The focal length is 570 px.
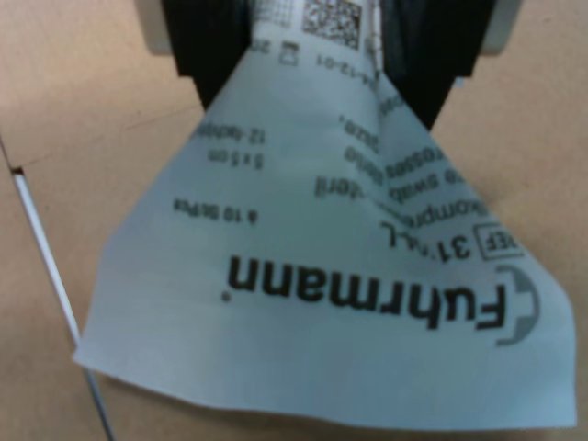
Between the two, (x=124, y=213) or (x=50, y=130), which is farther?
(x=50, y=130)

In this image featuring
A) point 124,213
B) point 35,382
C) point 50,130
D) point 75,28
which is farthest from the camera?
point 75,28

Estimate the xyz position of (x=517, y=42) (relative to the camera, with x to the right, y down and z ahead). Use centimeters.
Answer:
(6.0, -4.8, 15.6)

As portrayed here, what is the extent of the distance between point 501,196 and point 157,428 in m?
0.08

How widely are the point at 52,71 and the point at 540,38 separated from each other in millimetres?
133

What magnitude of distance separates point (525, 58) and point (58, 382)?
0.13 metres

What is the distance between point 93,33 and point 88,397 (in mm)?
116

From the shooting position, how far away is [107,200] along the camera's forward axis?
0.12 metres

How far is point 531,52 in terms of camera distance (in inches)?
6.00

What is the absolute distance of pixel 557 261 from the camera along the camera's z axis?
0.345 feet

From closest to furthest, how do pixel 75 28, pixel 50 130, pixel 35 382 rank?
pixel 35 382, pixel 50 130, pixel 75 28

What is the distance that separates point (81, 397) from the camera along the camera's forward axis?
0.09 meters

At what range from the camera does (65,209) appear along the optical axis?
0.387 ft

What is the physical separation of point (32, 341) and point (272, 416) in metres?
0.04

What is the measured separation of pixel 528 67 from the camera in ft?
0.48

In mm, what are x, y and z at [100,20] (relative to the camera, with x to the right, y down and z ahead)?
(-59, -60, 172)

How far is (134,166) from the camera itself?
12.6 centimetres

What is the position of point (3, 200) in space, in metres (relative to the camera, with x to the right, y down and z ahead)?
(-0.062, -0.004, 0.120)

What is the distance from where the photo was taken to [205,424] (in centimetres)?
8.5

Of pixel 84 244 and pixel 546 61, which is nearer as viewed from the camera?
pixel 84 244

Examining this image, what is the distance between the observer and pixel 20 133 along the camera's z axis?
13.6 centimetres

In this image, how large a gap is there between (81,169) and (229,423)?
0.07m

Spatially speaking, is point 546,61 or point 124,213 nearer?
point 124,213
